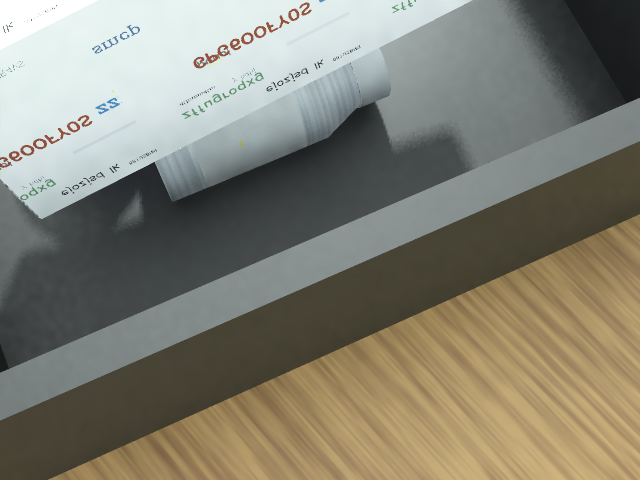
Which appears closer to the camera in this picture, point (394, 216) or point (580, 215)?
point (394, 216)

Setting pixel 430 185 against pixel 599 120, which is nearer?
pixel 599 120

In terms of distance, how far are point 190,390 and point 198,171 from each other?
0.087 meters

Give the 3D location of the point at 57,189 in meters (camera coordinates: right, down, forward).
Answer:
(-0.084, -0.016, 0.292)

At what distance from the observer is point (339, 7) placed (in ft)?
0.914

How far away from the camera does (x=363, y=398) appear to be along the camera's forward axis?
13.98 inches

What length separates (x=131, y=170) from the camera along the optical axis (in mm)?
299

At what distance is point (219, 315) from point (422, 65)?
194mm

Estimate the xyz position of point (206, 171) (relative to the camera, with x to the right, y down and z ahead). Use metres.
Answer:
(-0.043, -0.026, 0.348)

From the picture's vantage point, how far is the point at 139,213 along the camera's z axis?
0.374 metres

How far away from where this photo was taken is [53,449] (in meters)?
0.297

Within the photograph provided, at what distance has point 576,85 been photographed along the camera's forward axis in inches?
15.45

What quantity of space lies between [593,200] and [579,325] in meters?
0.074

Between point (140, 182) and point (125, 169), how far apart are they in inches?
3.20

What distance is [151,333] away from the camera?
0.241 m

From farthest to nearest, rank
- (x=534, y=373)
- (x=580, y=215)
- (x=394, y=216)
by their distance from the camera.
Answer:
1. (x=534, y=373)
2. (x=580, y=215)
3. (x=394, y=216)

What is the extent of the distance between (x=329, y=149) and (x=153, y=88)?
0.121 metres

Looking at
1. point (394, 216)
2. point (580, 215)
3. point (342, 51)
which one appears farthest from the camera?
point (580, 215)

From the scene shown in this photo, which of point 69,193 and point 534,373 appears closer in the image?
point 69,193

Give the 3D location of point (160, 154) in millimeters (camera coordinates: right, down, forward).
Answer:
(-52, -28, 299)

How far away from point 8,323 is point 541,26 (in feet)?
0.844

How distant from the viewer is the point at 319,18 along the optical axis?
0.279 metres

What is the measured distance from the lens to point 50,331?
35.9cm
